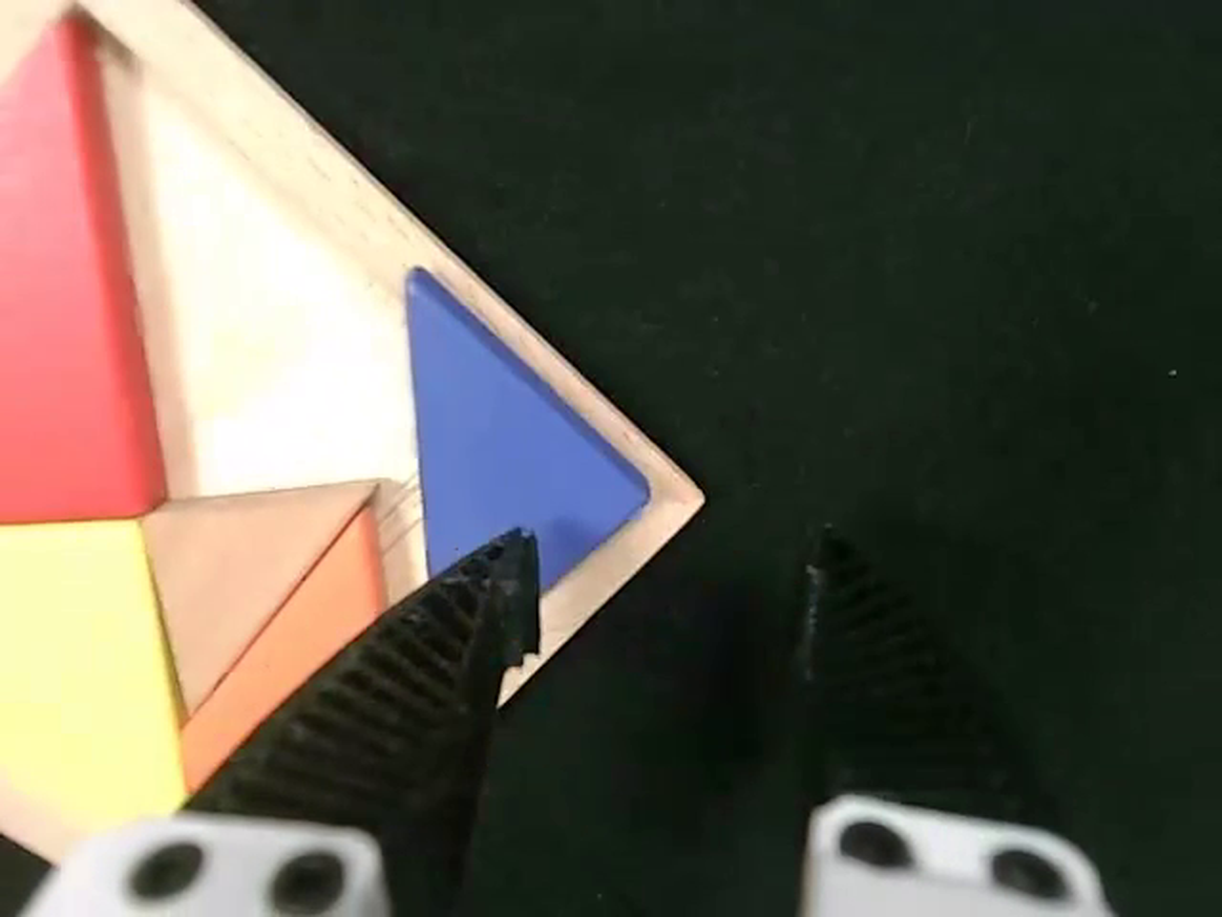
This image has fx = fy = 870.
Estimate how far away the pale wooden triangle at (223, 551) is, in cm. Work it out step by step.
Physical size ≈ 2.4 cm
Opposite edges: (165, 504), (283, 601)
Apparent size = sqrt((283 - 165)^2 + (601 - 504)^2) = 153 px
Distance from the camera = focal length * physical size / apparent size = 870 * 2.4 / 153 = 13.6 cm
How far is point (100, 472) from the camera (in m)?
0.132
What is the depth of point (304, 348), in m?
0.134
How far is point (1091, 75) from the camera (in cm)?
14.3
